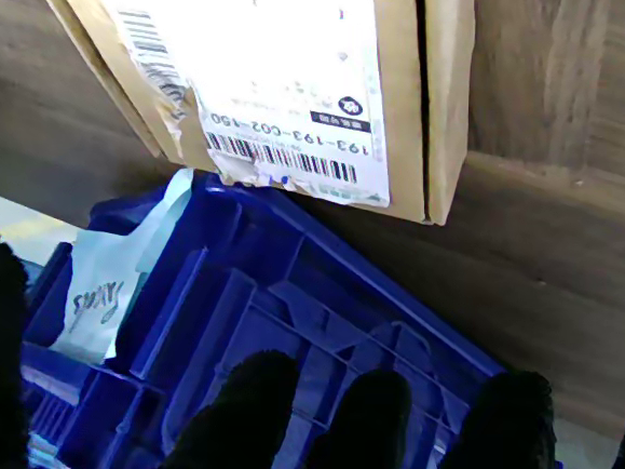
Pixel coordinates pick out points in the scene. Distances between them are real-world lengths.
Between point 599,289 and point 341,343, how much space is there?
0.12 meters

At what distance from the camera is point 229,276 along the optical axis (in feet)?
0.78

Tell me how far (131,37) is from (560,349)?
0.942 ft

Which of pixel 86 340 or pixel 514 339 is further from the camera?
pixel 514 339

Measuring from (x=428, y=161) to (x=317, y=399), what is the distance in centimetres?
14.3

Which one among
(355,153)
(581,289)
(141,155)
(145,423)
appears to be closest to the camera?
(355,153)

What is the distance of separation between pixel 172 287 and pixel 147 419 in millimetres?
50

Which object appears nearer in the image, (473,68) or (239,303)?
(473,68)

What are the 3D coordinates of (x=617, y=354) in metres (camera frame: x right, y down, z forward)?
(0.160, 0.063, 0.314)

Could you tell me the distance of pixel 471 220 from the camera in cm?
25.1

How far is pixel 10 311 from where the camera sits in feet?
0.25

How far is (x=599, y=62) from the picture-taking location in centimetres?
15.3

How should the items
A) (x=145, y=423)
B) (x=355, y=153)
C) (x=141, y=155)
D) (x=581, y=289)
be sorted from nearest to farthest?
(x=355, y=153), (x=145, y=423), (x=581, y=289), (x=141, y=155)

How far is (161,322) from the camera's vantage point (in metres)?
0.22

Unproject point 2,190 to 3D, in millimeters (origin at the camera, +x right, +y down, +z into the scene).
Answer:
(-252, -36, 474)

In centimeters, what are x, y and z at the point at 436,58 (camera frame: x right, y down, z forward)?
(2.7, -3.8, 12.8)

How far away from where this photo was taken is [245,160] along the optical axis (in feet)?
0.64

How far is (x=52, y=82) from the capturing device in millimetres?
279

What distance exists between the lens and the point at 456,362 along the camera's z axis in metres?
0.34

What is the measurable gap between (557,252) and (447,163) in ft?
0.35

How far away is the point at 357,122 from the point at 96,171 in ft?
0.82

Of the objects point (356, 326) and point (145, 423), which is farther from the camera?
point (356, 326)

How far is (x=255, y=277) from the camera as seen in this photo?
254 mm
